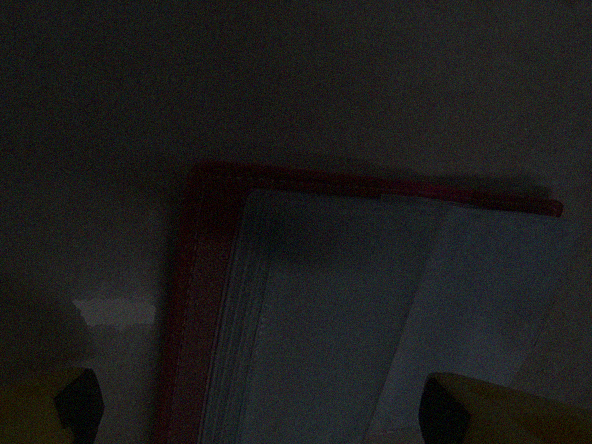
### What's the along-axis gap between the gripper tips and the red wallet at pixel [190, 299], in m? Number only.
0.015

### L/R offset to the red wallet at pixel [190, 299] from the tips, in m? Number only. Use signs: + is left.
0.017

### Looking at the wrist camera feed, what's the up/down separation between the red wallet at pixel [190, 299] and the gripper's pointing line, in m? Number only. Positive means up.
0.015

